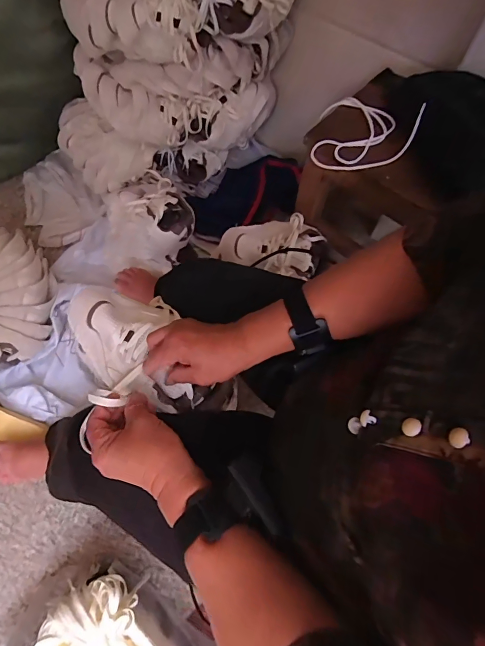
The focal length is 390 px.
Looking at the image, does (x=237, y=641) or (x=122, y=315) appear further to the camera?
(x=122, y=315)

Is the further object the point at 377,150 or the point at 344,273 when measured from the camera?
the point at 377,150

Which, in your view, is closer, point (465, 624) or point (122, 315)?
point (465, 624)

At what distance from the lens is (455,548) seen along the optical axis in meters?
0.19

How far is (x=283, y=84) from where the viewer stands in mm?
990

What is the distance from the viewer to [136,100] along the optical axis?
2.682 feet

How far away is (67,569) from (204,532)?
1.927 ft

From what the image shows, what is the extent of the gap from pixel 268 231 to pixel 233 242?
7.1cm

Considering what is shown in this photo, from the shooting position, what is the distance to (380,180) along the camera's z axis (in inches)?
24.30

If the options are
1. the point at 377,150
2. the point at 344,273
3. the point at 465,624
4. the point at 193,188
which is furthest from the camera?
the point at 193,188

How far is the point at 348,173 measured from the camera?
0.63 m

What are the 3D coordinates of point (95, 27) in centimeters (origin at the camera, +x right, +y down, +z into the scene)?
(-29.1, -57.7, 72.2)

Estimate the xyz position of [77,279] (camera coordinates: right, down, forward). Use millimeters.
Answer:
(-435, -116, 958)

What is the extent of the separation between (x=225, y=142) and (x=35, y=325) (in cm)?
63.5

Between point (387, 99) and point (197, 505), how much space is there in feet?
2.16

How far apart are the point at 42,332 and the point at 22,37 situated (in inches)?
25.09

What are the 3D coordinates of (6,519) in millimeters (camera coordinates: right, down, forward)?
(-487, 402, 738)

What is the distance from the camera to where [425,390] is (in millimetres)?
249

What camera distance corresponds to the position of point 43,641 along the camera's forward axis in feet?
1.76

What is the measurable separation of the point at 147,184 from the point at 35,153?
46.3 centimetres

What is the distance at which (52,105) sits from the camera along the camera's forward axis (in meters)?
1.00

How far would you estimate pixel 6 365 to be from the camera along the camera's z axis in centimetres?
84.1

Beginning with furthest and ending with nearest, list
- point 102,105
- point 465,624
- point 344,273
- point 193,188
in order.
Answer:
point 193,188 → point 102,105 → point 344,273 → point 465,624
